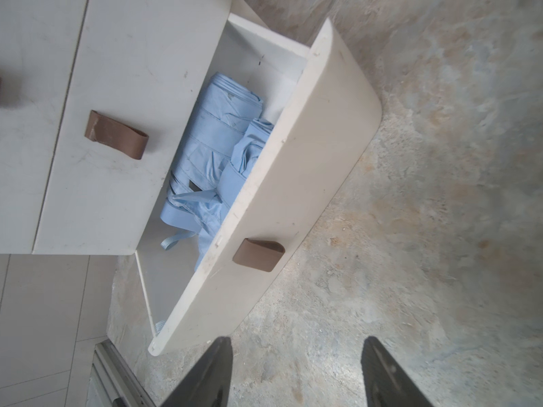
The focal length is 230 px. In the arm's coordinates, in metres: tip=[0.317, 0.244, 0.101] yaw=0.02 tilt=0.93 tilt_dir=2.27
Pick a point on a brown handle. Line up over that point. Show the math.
Brown handle: at (106, 132)
Spot straight below the gripper: (375, 313)
Gap right in the picture ≈ -0.148 m
Gap up in the picture ≈ 0.124 m
Picture right, in the arm's axes = (cos(yaw), sin(yaw)) = (cos(0.02), sin(0.02)) = (1.000, 0.020)
Picture up, in the arm's axes = (-sin(yaw), cos(yaw)) = (-0.020, 1.000)
Move = gap right × picture right + gap up × picture up = -0.148 × (1.000, 0.020) + 0.124 × (-0.020, 1.000) = (-0.150, 0.121) m
Goal = tip + move = (0.317, 0.244) + (-0.150, 0.121) = (0.167, 0.365) m
Distance to move = √((-0.150)² + 0.121²) = 0.193 m
Already lined up (within 0.02 m)? 0.193 ≥ 0.02, so no
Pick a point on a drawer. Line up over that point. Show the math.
Drawer: at (321, 100)
Spot straight below the gripper: (375, 313)
Gap right in the picture ≈ 0.005 m, ignoring height (the point only appears left of the landing spot because of the viewpoint)
Gap up in the picture ≈ 0.114 m
Picture right, in the arm's axes = (cos(yaw), sin(yaw)) = (cos(0.02), sin(0.02)) = (1.000, 0.020)
Picture up, in the arm's axes = (-sin(yaw), cos(yaw)) = (-0.020, 1.000)
Move = gap right × picture right + gap up × picture up = 0.005 × (1.000, 0.020) + 0.114 × (-0.020, 1.000) = (0.003, 0.114) m
Goal = tip + move = (0.317, 0.244) + (0.003, 0.114) = (0.320, 0.358) m
Distance to move = √(0.003² + 0.114²) = 0.114 m
Already lined up (within 0.02 m)? 0.114 ≥ 0.02, so no
